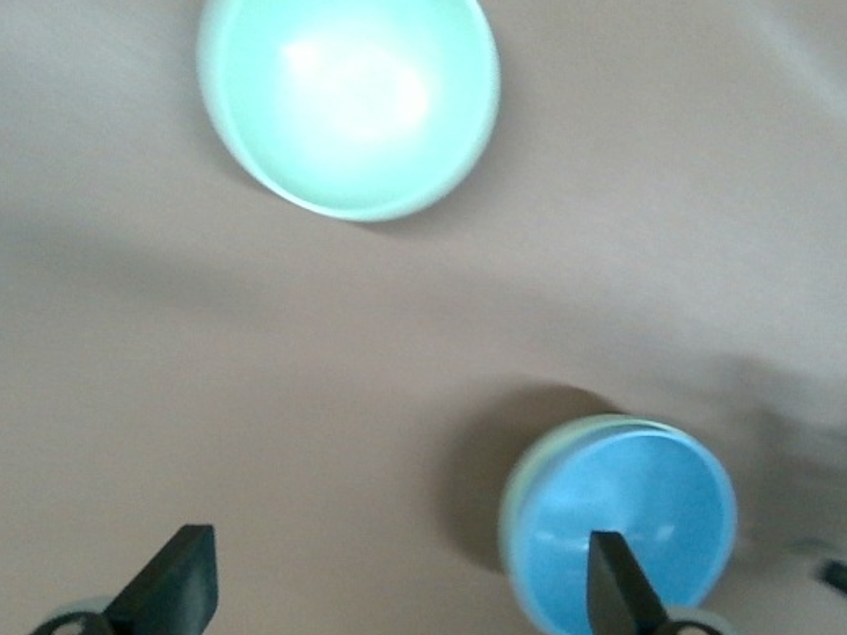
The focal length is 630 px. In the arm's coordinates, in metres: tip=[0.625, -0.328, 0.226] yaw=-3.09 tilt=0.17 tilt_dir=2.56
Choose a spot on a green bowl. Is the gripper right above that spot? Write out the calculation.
Green bowl: pixel (348, 61)
Going straight down, the gripper lands at: (375, 360)
Error right in the image ≈ -0.008 m
Error up in the image ≈ 0.171 m
Image right, in the arm's axes = (cos(yaw), sin(yaw)) = (cos(-3.09), sin(-3.09)) = (-0.999, -0.052)
Image up, in the arm's axes = (-sin(yaw), cos(yaw)) = (0.052, -0.999)
Move = error right × image right + error up × image up = -0.008 × (-0.999, -0.052) + 0.171 × (0.052, -0.999) = (0.017, -0.170) m
Goal = tip + move = (0.625, -0.328) + (0.017, -0.170) = (0.642, -0.498) m
Distance to move = √(0.017² + (-0.170)²) = 0.171 m
Lined up (within 0.02 m)? 0.171 ≥ 0.02, so no
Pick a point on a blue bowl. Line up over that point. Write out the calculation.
Blue bowl: pixel (635, 477)
Going straight down, the gripper lands at: (375, 360)
Error right in the image ≈ 0.159 m
Error up in the image ≈ -0.078 m
Image right, in the arm's axes = (cos(yaw), sin(yaw)) = (cos(-3.09), sin(-3.09)) = (-0.999, -0.052)
Image up, in the arm's axes = (-sin(yaw), cos(yaw)) = (0.052, -0.999)
Move = error right × image right + error up × image up = 0.159 × (-0.999, -0.052) + (-0.078) × (0.052, -0.999) = (-0.163, 0.070) m
Goal = tip + move = (0.625, -0.328) + (-0.163, 0.070) = (0.462, -0.258) m
Distance to move = √((-0.163)² + 0.070²) = 0.177 m
Lined up to begin with (within 0.02 m)? 0.177 ≥ 0.02, so no
